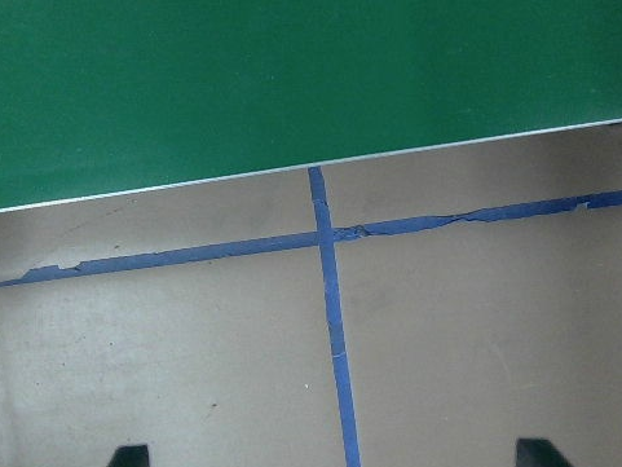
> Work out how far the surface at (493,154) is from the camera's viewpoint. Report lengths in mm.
The estimated depth of the surface at (493,154) from the camera is 420 mm.
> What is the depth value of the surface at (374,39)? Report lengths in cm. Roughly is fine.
In camera coordinates, the surface at (374,39) has a depth of 35 cm.
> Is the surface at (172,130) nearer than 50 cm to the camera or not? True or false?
True
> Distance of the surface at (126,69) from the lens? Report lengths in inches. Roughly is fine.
Relative to the camera, the surface at (126,69) sits at a depth of 14 in.
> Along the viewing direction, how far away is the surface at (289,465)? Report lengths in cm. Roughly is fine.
Measured from the camera, the surface at (289,465) is 43 cm away.
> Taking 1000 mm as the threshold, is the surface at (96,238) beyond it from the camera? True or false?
False
